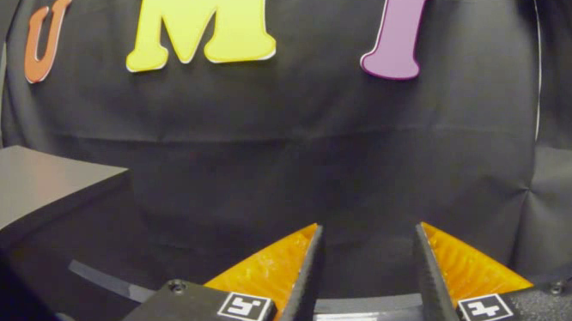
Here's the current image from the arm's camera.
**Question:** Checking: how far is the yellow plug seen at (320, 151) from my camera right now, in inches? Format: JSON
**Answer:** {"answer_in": null}

**Question:** What distance is the surface at (390, 156) from the camera at, in inches? Format: JSON
**Answer:** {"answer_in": 22.3}

**Question:** Where along the depth axis is the black cloth wall seen at (350, 169), counting from the camera, in inches? Format: JSON
**Answer:** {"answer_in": 22.9}

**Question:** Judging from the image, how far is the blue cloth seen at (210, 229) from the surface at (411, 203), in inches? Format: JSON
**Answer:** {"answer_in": null}

**Question:** Distance of the surface at (483, 180) from the lens, in inches? Format: JSON
**Answer:** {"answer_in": 18.9}

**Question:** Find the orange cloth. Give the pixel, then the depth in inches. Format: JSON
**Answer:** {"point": null, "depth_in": null}

